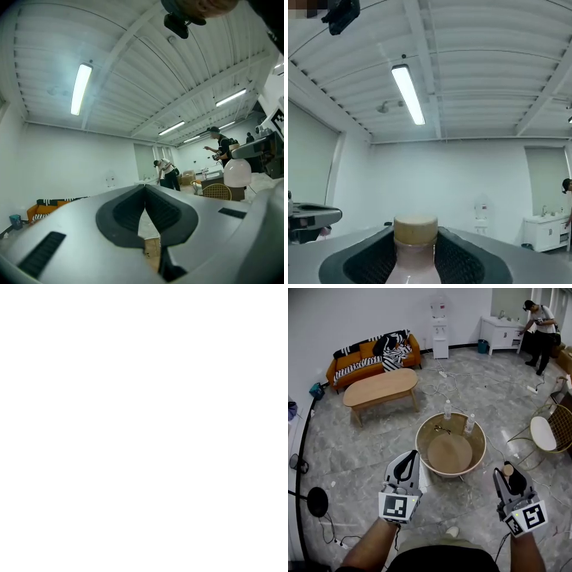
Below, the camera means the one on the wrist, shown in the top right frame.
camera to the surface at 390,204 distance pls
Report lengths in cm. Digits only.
282.0
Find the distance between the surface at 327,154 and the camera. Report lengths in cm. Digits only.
229.3
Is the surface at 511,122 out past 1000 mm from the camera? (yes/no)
Yes
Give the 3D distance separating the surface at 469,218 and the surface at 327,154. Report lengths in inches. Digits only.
133.0
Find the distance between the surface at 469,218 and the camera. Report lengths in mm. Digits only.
2494
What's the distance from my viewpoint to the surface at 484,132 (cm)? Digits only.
314.7
